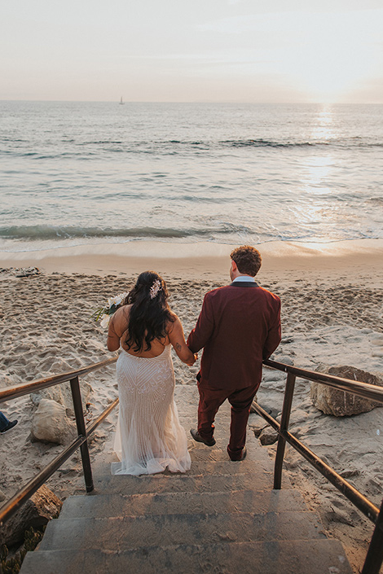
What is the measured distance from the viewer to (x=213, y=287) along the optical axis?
805 centimetres

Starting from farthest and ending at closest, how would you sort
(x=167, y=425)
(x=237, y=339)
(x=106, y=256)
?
(x=106, y=256), (x=167, y=425), (x=237, y=339)

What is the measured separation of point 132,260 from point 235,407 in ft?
24.4

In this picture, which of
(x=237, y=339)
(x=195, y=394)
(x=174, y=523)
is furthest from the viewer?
(x=195, y=394)

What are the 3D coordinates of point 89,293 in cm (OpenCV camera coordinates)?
(-212, 13, 750)

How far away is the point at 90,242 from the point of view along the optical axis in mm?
11507

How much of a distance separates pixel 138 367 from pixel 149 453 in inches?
30.1

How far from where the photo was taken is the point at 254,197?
17412 millimetres

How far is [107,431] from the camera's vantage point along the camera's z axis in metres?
3.78

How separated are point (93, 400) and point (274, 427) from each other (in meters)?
2.52

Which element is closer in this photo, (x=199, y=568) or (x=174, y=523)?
(x=199, y=568)

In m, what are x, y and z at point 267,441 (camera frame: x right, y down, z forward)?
(0.76, 1.54, 3.61)

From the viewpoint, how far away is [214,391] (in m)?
2.74

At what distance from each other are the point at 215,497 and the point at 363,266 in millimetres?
8662

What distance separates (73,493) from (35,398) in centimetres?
172

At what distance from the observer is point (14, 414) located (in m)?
3.93

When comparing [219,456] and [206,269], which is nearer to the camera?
[219,456]

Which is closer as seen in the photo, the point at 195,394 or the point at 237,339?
the point at 237,339

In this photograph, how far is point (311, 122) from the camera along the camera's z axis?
70061mm

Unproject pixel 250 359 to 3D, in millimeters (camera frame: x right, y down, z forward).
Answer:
(425, 521, 2607)

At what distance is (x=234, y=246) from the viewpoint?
1113cm

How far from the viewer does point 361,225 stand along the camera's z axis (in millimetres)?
13276

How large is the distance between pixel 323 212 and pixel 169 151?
19.8m
